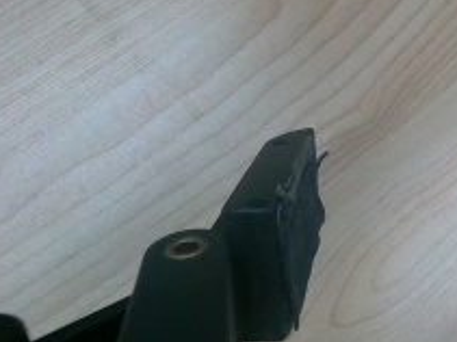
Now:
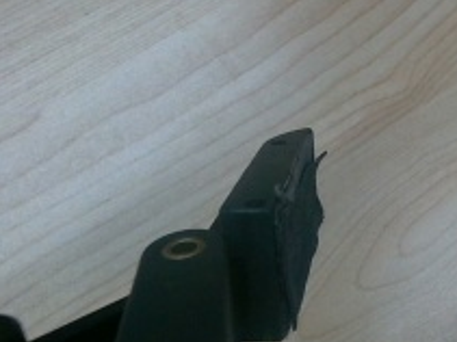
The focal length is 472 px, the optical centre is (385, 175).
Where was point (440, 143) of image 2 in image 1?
[411, 172]
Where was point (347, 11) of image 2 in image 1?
[310, 41]
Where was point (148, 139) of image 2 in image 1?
[112, 189]
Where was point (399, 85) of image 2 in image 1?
[367, 115]
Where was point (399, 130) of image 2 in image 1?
[369, 162]
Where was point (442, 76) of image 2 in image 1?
[411, 102]
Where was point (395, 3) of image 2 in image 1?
[359, 28]
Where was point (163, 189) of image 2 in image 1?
[130, 239]
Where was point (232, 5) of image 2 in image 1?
[191, 43]
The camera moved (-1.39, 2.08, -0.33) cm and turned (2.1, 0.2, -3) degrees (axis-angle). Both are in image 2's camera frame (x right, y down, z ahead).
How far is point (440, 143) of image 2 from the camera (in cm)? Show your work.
Match in image 1: (411, 172)
Lens distortion: small
Without the rotation = (411, 172) rotated by (-2.1, -0.2, 3) degrees = (409, 191)
Disparity in y = 191 - 143 = 48 px
Pixels from centre = 191 - 175 = 16 px
Depth = (focal length * move down - pixels from centre * move ahead) / disparity = (472 * 2.08 - 16 * (-0.33)) / 48 = (981.76 - (-5.28)) / 48 = 987.04 / 48 = 20.6 cm
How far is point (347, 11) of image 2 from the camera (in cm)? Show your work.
Match in image 1: (310, 41)
Lens distortion: small
Without the rotation = (310, 41) rotated by (-2.1, -0.2, 3) degrees = (316, 56)
Disparity in y = 56 - 11 = 45 px
Pixels from centre = 56 - 175 = -119 px
Depth = (focal length * move down - pixels from centre * move ahead) / disparity = (472 * 2.08 - (-119) * (-0.33)) / 45 = (981.76 - 39.27) / 45 = 942.49 / 45 = 20.9 cm
